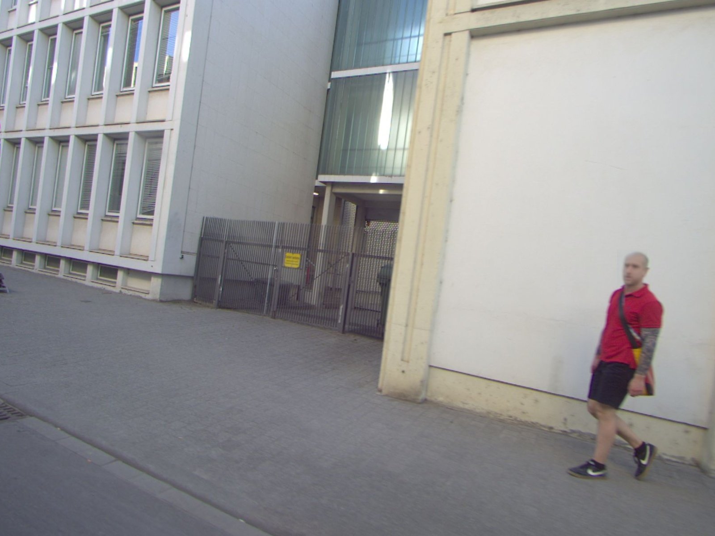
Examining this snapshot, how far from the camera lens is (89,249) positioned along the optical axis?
37.3 feet

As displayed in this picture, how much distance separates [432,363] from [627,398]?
2032mm

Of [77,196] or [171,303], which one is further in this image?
[77,196]

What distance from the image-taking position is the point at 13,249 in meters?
13.1

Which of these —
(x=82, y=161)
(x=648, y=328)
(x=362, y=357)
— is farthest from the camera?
(x=82, y=161)

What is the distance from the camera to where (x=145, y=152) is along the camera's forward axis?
434 inches

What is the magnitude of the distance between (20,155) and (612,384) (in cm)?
1615

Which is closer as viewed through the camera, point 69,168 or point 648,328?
point 648,328

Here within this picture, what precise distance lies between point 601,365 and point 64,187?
13420mm

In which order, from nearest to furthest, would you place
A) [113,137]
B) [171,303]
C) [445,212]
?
[445,212], [171,303], [113,137]

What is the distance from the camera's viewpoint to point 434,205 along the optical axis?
202 inches

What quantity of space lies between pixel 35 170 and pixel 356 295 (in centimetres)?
1151

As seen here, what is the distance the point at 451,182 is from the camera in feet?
16.7

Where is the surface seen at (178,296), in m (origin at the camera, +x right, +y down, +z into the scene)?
(-4.42, 0.67, 10.70)

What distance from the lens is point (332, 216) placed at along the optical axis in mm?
14858

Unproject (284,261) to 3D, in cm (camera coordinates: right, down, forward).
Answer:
(-158, -14, 950)

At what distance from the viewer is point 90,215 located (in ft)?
37.4

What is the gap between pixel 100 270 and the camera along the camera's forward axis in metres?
11.6

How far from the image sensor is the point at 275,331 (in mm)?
8469

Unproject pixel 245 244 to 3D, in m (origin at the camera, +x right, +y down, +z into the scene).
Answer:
(-3.21, -0.65, 12.47)

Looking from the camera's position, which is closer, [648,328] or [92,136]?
[648,328]

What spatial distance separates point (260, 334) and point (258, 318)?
161 centimetres

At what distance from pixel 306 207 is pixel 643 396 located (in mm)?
12584
